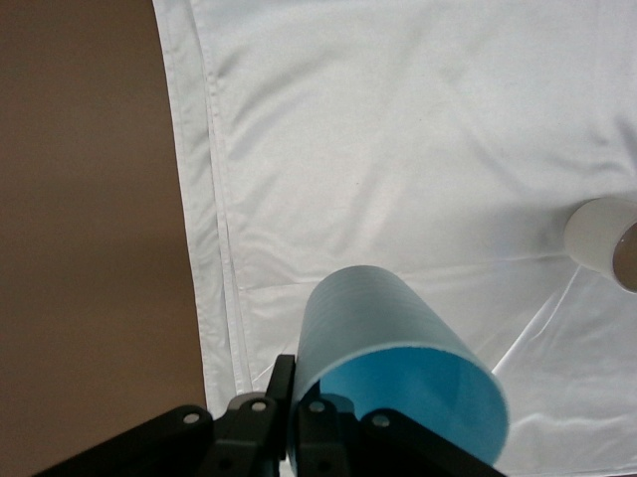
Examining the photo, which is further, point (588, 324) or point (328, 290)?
point (588, 324)

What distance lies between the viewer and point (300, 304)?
50.3 centimetres

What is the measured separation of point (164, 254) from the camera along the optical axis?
0.486m

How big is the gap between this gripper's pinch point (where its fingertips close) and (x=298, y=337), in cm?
35.7

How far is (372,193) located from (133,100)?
296mm

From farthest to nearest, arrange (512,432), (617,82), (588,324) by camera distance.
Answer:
(512,432) → (588,324) → (617,82)

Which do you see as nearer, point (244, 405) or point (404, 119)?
point (244, 405)

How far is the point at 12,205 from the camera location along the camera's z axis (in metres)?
0.468

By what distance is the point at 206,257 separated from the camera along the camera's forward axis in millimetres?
485

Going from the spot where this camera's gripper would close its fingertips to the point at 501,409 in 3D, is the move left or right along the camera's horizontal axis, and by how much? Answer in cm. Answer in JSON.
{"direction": "right", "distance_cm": 7.4}

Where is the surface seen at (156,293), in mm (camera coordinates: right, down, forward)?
(-214, 66, 500)

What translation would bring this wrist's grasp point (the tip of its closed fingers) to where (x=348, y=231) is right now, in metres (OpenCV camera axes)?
(0.044, -0.077, 0.313)

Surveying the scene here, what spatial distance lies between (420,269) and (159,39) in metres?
0.406

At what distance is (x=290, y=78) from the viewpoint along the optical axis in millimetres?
430

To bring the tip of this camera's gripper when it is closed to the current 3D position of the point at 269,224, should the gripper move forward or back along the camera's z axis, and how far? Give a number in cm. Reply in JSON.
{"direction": "forward", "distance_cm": 30.9}

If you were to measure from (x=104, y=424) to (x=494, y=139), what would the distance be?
2.142 ft

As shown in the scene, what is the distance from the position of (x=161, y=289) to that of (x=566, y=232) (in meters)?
0.515

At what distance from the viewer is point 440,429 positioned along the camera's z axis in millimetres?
160

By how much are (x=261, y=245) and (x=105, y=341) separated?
0.840 ft

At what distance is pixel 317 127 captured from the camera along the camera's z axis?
445mm

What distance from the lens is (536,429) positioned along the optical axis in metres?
0.557

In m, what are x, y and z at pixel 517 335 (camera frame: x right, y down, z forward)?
(0.264, 0.125, 0.517)

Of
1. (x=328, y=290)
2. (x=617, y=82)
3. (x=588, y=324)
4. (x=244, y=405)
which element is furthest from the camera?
(x=588, y=324)

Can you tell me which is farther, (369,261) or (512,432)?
(512,432)

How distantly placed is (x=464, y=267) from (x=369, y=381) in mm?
338

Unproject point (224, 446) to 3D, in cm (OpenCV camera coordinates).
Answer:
(-2.3, 4.9, 9.3)

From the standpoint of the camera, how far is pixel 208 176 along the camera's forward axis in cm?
45.9
